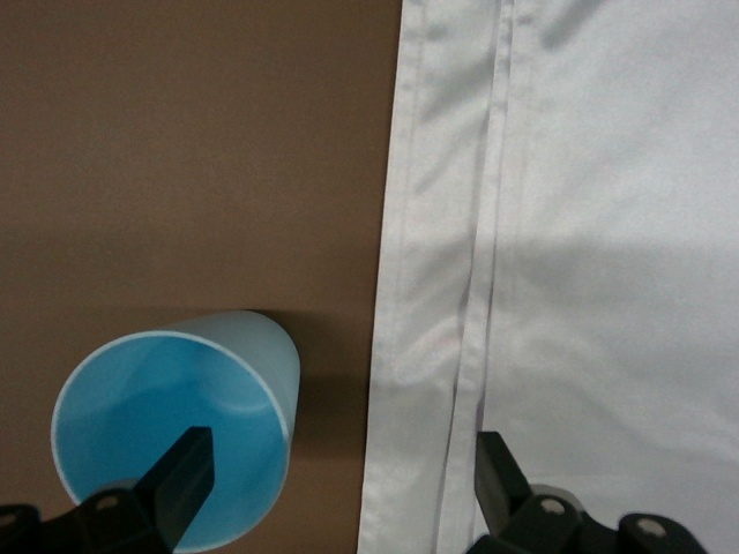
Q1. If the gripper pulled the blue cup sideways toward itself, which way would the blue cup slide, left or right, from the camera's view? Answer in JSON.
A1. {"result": "right"}

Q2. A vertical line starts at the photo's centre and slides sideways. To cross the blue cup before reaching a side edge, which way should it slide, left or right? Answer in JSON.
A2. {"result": "left"}

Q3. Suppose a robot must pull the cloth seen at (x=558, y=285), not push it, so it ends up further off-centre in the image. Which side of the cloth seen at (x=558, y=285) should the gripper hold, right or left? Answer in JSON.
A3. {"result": "right"}

